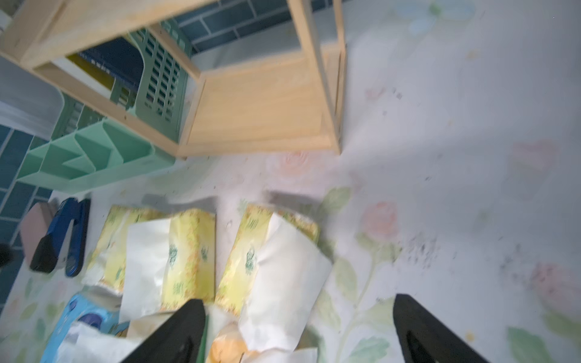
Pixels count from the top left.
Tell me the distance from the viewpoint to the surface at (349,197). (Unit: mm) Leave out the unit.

277

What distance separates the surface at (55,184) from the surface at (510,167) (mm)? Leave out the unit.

802

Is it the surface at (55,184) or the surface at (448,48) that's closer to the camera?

surface at (448,48)

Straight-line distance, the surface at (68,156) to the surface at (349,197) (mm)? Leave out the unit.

596

